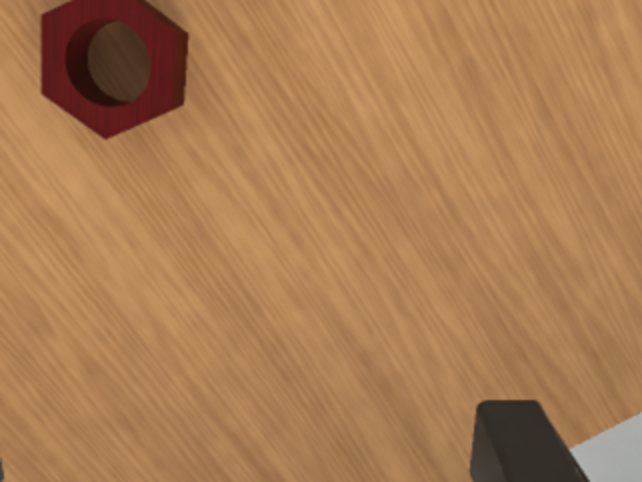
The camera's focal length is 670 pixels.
**Question:** Estimate the left/right move needed to align the gripper with the nut. Report lengths in inches.
**Answer:** left: 2.3

**Question:** Horizontal alignment with point [215, 79] requires moving which way, left or right?
**Answer:** left

**Question:** Along the approach direction, how far is the nut past the fingertips in inches? Digits only.
**Answer:** 5.1

**Question:** Where is the nut vertically relative to where my hand is pointing, in the wrist camera image in inches?
**Answer:** up: 1.4

